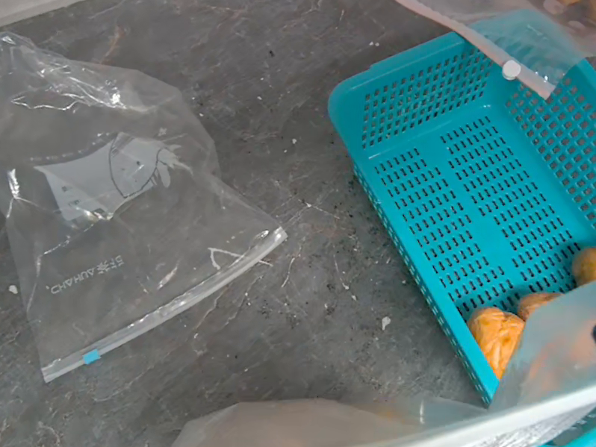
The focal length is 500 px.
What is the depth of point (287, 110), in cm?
59.8
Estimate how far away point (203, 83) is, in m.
0.610
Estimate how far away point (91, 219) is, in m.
0.532
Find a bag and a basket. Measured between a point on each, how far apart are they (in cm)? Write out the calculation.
Bag: at (91, 146), depth ≈ 54.3 cm
Basket: at (499, 177), depth ≈ 56.7 cm
Offset in the image plane ≈ 45.3 cm
Depth offset = 56.7 - 54.3 = 2.4 cm
Distance = sqrt(offset in the image plane^2 + depth offset^2) = sqrt(45.3^2 + 2.4^2) = 45.4 cm
